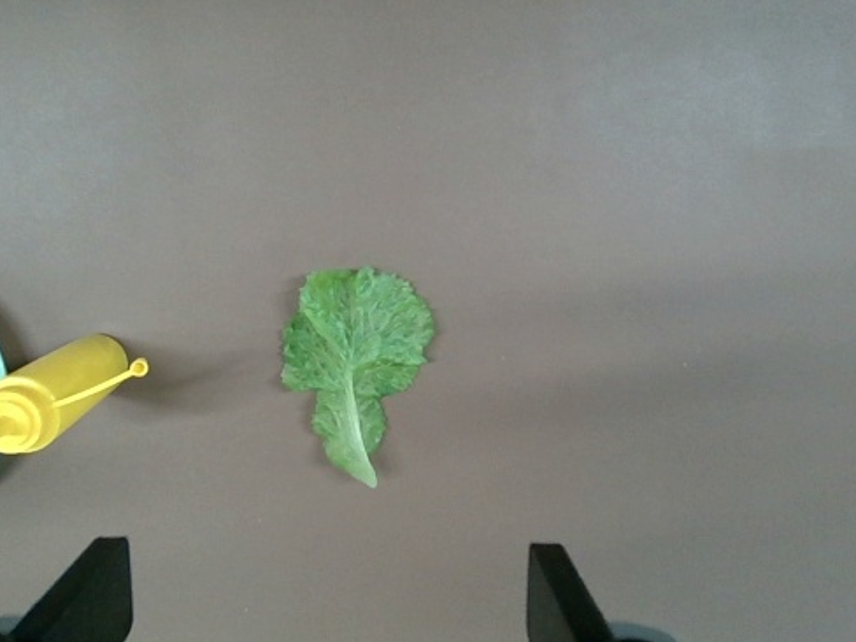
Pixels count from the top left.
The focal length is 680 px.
Is the leaf @ <358, 335> positioned less than 57 centimetres from the arm's fingertips?
Yes.
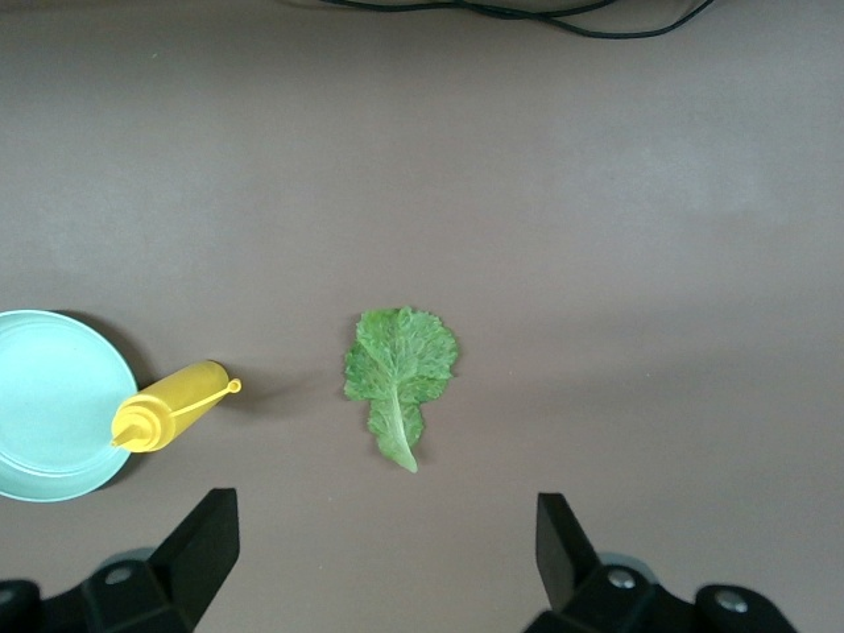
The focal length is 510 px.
Is the leaf positioned less than 18 centimetres from the arm's fingertips?
No.
